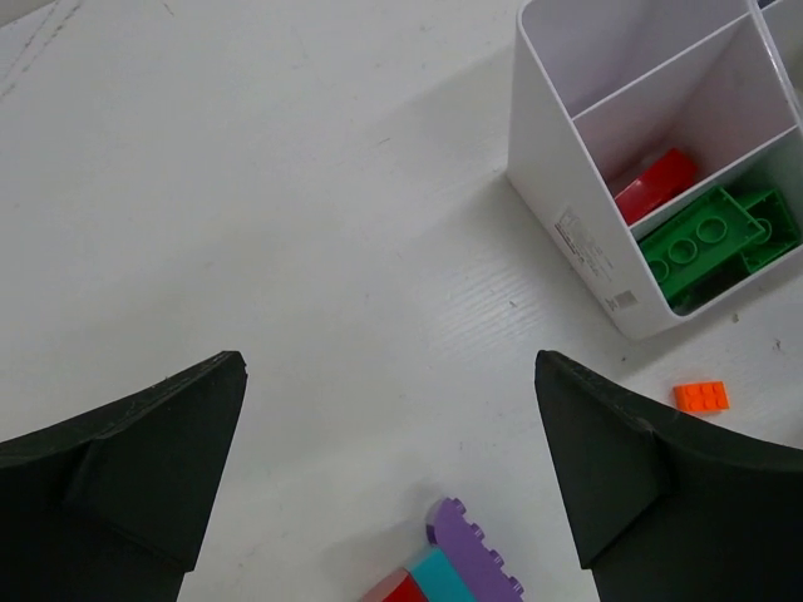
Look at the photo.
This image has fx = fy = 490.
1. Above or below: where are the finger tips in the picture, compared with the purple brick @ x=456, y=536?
above
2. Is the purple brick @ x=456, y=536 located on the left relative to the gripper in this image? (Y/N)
N
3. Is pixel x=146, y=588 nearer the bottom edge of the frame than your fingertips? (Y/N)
Y
